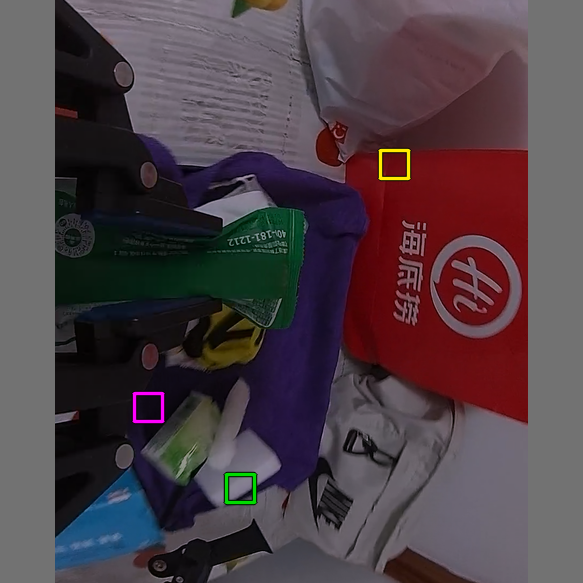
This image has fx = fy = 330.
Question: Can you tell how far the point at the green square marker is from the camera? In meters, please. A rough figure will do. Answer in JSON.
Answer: {"value_m": 0.28}

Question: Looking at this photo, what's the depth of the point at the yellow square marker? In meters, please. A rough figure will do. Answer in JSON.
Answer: {"value_m": 0.29}

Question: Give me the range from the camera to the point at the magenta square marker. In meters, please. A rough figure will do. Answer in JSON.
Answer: {"value_m": 0.25}

